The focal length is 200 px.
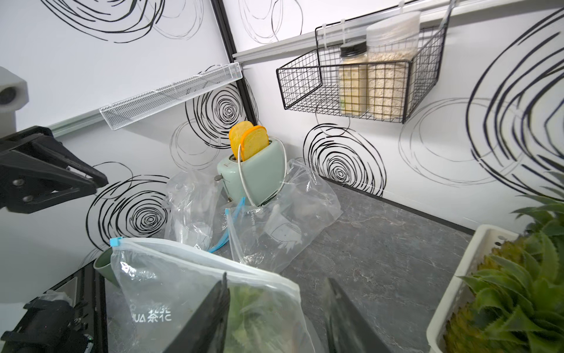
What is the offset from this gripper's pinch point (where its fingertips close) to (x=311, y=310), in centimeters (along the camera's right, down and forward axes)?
(7.0, 20.2, 29.9)

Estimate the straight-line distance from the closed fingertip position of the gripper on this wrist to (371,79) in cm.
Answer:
31.4

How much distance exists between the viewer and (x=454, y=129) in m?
0.41

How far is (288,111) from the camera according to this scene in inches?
29.11

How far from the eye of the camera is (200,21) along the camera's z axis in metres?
0.69

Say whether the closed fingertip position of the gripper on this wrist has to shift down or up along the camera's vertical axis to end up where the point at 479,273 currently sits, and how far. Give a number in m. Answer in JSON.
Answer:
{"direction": "down", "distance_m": 0.057}

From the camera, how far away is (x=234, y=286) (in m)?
0.16

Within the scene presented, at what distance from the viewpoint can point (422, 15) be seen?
1.087ft

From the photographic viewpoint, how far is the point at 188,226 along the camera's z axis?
21.88 inches

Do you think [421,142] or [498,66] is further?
[421,142]

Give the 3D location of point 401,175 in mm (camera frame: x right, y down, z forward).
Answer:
(342, 0, 538)

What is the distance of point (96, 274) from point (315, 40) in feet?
2.96

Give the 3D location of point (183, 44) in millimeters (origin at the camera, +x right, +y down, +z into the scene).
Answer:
(-319, -421, 677)

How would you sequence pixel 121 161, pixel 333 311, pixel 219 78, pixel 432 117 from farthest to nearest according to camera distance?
pixel 219 78 → pixel 121 161 → pixel 432 117 → pixel 333 311

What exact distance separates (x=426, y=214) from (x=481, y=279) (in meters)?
0.33

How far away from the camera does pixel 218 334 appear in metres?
0.08

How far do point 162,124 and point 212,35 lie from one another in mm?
357

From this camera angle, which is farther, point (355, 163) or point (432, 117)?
point (355, 163)

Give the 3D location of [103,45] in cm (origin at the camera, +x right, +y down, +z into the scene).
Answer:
(-48.6, -34.1, 55.3)

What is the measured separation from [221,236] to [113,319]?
306 mm

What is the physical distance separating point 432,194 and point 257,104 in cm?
67.9

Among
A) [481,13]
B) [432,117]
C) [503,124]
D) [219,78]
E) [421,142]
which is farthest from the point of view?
[219,78]

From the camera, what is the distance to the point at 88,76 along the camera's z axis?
21.59 inches

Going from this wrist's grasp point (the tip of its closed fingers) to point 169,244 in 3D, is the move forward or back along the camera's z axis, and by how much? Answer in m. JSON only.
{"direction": "forward", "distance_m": 0.107}

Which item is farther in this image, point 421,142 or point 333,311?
point 421,142

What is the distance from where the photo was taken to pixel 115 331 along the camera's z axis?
1.498 feet

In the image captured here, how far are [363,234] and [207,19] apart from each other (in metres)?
0.84
